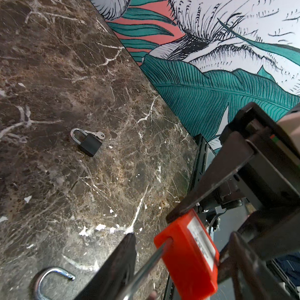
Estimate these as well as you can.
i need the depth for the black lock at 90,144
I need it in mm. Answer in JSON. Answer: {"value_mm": 313}
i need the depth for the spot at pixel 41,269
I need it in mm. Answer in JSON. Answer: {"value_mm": 219}
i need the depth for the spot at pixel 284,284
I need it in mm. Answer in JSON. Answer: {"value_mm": 614}
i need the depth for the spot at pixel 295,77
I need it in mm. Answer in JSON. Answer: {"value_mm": 466}
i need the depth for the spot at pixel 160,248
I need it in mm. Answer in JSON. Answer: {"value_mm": 93}
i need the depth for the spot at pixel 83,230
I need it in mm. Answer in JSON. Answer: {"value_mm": 262}
